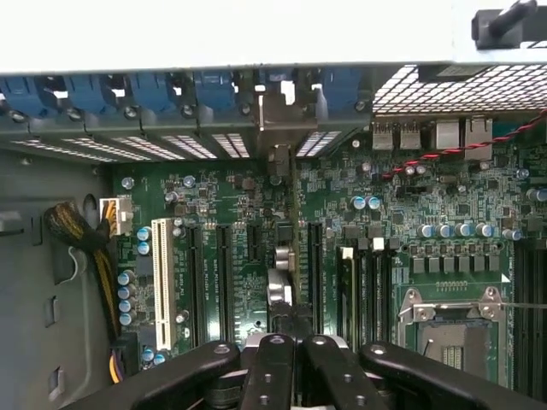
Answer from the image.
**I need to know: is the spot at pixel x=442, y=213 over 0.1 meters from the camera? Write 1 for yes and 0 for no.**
1

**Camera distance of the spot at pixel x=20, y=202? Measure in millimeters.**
Somewhere near 151 millimeters.

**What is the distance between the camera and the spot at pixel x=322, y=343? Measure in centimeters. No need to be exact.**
Roughly 11 centimeters.

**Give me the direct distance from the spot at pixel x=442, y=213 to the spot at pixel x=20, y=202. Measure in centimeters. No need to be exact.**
approx 25 centimeters

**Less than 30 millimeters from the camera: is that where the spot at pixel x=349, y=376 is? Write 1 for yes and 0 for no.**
0

